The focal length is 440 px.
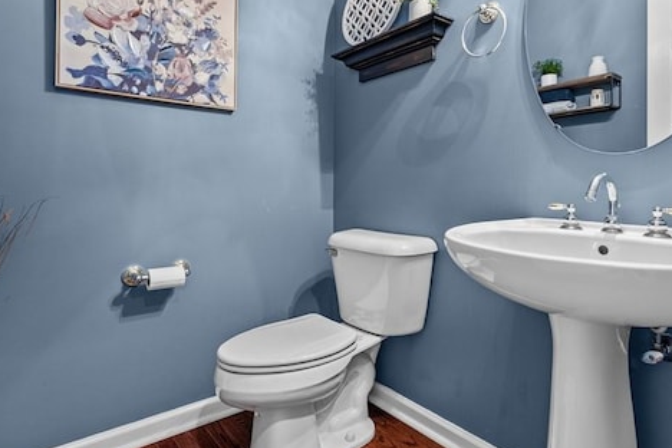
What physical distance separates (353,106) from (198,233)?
2.75 ft

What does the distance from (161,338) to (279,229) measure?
605mm

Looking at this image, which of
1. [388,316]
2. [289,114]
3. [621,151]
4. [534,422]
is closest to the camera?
[621,151]

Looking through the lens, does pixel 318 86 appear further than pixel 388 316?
Yes

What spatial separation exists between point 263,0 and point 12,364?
5.09 ft

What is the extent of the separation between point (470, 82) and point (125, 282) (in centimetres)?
135

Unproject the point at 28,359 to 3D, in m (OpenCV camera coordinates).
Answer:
(-0.94, 0.41, 1.43)

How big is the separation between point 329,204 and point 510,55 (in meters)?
1.04

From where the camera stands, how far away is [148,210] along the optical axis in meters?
1.60

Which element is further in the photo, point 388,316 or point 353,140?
point 353,140

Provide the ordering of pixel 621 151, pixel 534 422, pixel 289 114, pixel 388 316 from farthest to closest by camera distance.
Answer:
pixel 289 114, pixel 388 316, pixel 534 422, pixel 621 151

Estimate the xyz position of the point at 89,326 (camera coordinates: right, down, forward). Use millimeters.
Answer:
(-810, 335, 1526)

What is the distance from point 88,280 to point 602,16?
173 centimetres

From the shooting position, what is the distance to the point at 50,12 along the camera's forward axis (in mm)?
1379

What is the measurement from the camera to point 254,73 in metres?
1.79

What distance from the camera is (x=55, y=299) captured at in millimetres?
1458

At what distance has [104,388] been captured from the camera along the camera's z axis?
157 centimetres

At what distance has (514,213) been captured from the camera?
1315mm

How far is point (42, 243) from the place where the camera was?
1.42 meters

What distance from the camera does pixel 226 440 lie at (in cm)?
166

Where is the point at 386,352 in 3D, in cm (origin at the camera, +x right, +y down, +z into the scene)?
(22, 53, 184)

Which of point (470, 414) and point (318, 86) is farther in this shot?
point (318, 86)

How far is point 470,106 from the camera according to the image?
1.42 m
